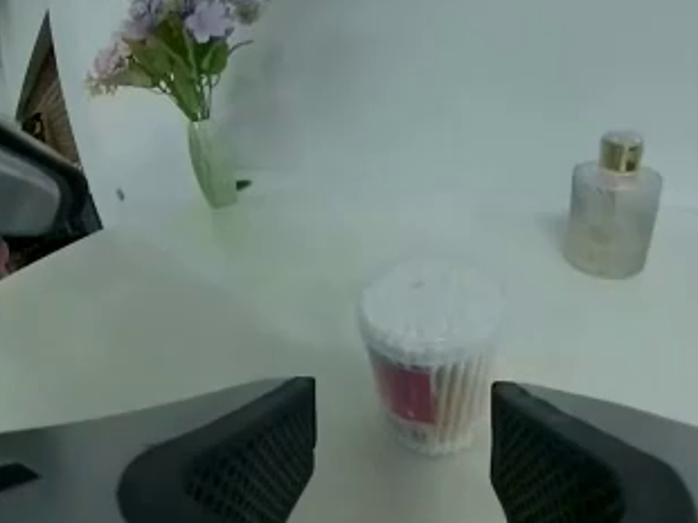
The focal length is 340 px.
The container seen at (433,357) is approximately 4.4cm in width.
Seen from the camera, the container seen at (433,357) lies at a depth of 10.7cm.
